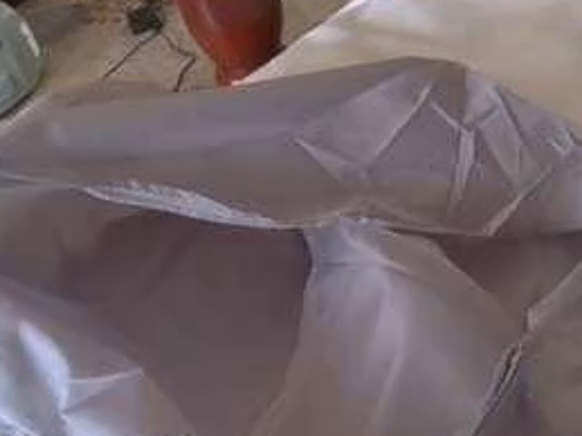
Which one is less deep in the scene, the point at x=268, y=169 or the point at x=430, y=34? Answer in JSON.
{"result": "point at x=268, y=169"}
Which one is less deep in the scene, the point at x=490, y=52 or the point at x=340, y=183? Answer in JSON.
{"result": "point at x=340, y=183"}
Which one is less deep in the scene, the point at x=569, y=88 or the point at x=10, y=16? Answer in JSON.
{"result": "point at x=569, y=88"}
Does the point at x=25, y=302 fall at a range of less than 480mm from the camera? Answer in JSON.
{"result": true}
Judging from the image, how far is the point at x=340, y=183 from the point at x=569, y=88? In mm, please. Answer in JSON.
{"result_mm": 210}
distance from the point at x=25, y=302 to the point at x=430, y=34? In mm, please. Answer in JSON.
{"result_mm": 379}
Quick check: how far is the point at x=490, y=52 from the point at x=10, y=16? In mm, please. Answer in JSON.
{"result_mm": 2102}
